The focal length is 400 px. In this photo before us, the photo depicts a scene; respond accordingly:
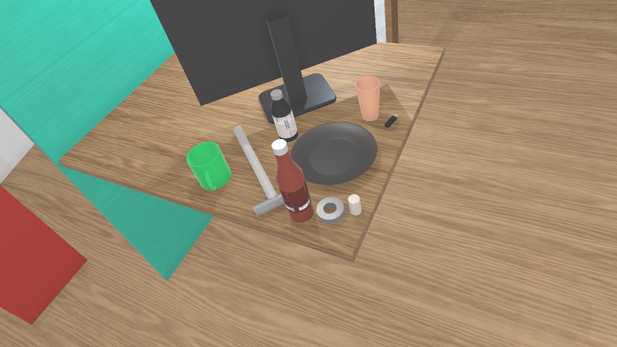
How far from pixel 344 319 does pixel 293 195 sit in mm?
918

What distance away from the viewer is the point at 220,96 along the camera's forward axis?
1172mm

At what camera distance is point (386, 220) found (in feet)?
6.141

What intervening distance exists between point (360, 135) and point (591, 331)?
1124 mm

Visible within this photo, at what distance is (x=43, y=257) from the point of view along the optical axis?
5.998ft

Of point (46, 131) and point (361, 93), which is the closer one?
point (361, 93)

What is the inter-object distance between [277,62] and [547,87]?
1803 millimetres

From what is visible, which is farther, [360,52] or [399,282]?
[399,282]

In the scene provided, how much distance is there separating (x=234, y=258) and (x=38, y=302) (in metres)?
0.915

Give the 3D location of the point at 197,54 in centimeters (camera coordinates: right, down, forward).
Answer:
(-29.2, -31.4, 106.7)

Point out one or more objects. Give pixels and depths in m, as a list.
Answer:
- mug (211,171): 1.025 m
- cylinder (354,204): 0.905 m
- hammer (260,175): 1.042 m
- bottle (292,184): 0.848 m

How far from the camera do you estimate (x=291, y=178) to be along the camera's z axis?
2.764 ft

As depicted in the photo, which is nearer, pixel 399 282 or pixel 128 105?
pixel 128 105

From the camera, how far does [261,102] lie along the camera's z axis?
127.3 centimetres

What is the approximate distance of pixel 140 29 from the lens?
4.750 feet

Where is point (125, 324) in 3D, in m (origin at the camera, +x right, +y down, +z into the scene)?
(-0.799, 0.660, 1.764)

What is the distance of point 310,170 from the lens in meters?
1.046

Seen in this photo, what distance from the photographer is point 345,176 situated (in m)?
1.006
